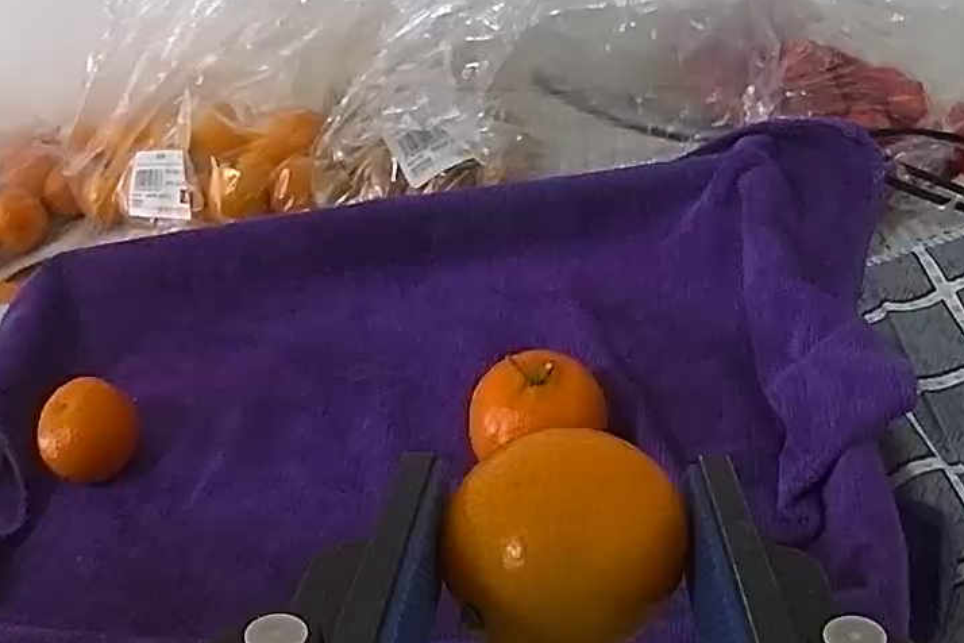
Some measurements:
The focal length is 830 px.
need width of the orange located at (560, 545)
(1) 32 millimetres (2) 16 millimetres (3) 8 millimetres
(1) 32 millimetres
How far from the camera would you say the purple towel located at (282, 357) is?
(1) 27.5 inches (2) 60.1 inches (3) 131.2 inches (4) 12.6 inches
(4) 12.6 inches
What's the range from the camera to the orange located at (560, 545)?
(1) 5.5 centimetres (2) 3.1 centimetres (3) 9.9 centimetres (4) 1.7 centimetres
(3) 9.9 centimetres
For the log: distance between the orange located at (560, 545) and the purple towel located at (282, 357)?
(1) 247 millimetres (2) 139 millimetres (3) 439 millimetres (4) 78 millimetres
(1) 247 millimetres
